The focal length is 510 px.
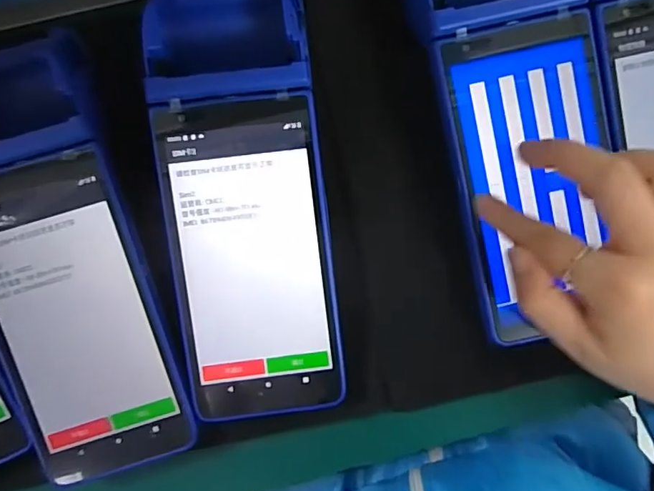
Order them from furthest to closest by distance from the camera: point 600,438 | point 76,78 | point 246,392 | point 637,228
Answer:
1. point 600,438
2. point 246,392
3. point 76,78
4. point 637,228

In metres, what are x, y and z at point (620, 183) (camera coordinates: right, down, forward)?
(0.119, -0.025, 0.205)

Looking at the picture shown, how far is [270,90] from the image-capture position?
243mm

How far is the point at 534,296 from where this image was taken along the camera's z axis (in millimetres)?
230

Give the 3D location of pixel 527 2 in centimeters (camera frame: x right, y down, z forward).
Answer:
(9.7, -11.8, 24.1)

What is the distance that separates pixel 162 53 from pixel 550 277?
20.7cm

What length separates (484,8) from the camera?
0.241 metres

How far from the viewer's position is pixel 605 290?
8.26 inches

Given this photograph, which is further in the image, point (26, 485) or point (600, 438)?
point (600, 438)

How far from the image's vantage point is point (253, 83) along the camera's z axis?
0.242 metres

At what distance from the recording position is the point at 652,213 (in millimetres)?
205

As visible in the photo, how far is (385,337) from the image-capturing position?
0.956 feet

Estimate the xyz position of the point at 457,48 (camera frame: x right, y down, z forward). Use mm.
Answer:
(65, -97, 247)

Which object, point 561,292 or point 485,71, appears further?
point 485,71

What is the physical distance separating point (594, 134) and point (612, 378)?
120mm

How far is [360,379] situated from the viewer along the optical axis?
286 millimetres

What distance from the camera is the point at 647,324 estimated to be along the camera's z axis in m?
0.208

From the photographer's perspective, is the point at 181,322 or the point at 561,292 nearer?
the point at 561,292

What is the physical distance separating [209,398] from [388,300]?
0.360 ft

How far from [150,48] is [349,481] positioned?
0.298 metres

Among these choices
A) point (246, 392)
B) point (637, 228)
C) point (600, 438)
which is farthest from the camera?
point (600, 438)

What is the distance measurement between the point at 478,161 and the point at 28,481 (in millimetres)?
291
